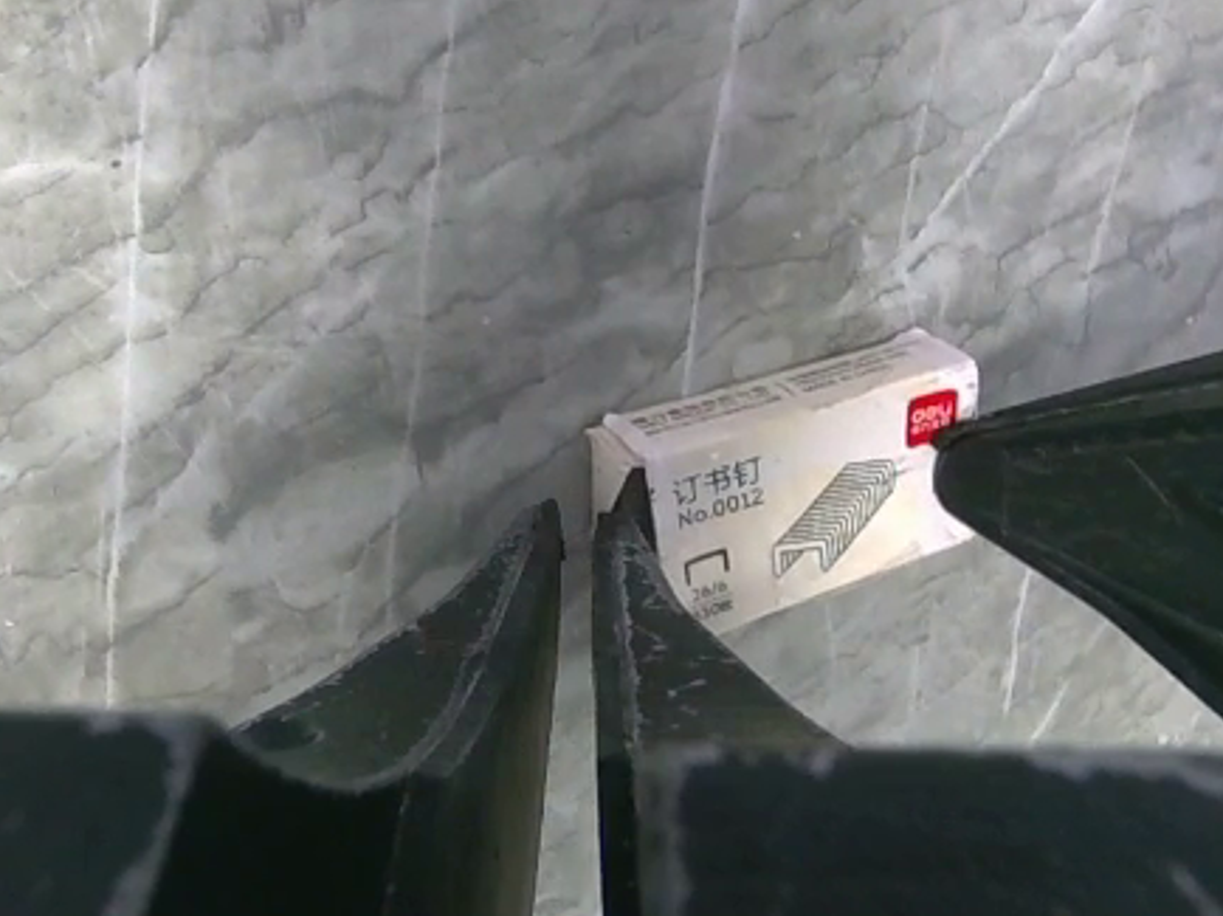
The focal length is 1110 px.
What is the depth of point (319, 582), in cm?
14.9
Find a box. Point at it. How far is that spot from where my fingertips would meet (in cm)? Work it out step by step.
Where the fingertips would meet: at (575, 533), depth: about 14.9 cm
Box: at (787, 480), depth: about 15.5 cm
Forward = object depth - fingertip depth = 15.5 - 14.9 = 0.6 cm
Right of the fingertips: about 3.0 cm
Down from the fingertips: about -0.7 cm
Distance = sqrt(forward^2 + right^2 + down^2) = sqrt(0.6^2 + 3.0^2 + (-0.7)^2) = 3.1 cm
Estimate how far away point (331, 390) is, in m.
0.142
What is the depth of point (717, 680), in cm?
8.8
